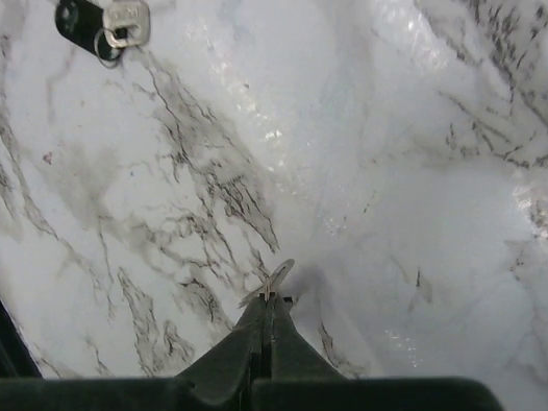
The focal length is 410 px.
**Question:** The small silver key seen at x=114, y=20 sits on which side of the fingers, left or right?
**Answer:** left

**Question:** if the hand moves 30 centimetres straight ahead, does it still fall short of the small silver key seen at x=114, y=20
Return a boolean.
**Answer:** false

